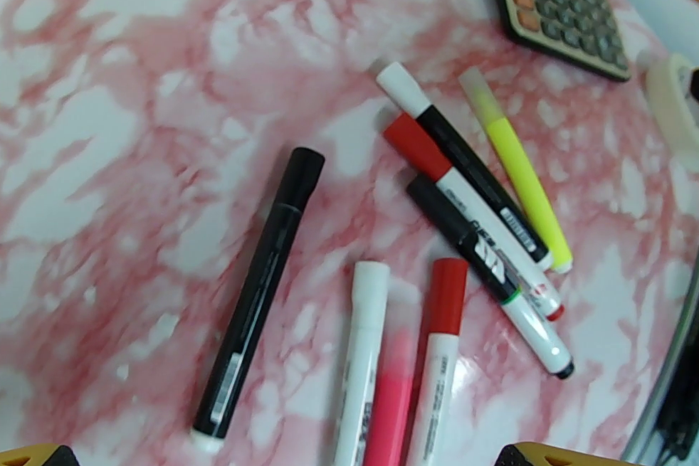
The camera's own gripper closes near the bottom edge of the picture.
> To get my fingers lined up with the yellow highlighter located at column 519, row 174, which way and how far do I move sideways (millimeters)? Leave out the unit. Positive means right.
149
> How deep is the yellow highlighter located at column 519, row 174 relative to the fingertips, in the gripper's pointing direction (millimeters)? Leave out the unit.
175
